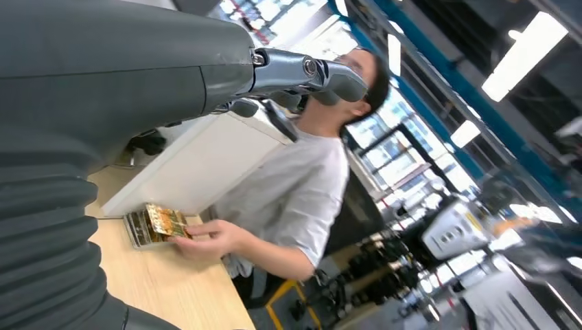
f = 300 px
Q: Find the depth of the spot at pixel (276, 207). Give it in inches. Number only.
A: 29.2
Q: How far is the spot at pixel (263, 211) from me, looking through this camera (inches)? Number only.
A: 29.3
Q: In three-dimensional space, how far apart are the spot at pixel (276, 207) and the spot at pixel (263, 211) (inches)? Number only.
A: 1.4
